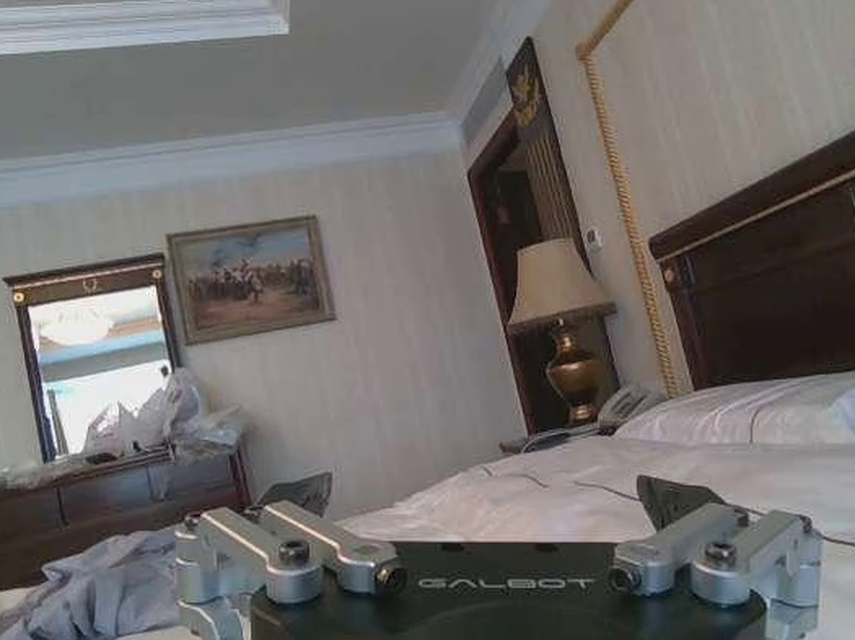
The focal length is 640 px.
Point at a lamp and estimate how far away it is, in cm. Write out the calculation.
Pixel: (556, 290)
Endpoints: (519, 252), (600, 378)
Span in the image = √((600 - 519)² + (378 - 252)²) = 150 px
Real span ≈ 59.0 cm
Distance from the camera = focal length · real span / span in the image = 640 · 59.0 / 150 = 251.7 cm
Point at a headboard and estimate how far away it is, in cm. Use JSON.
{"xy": [842, 263], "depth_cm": 146.0}
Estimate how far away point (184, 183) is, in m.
3.514
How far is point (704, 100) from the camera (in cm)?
184.9
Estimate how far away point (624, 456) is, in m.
1.167
